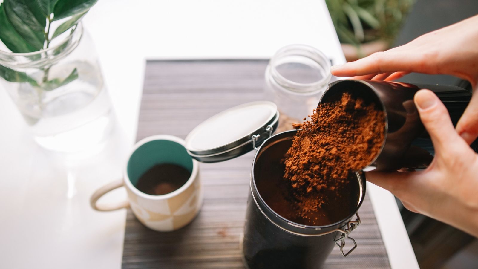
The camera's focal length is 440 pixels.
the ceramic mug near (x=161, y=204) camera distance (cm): 46
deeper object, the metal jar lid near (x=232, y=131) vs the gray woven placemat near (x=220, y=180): gray woven placemat
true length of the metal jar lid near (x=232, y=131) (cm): 10
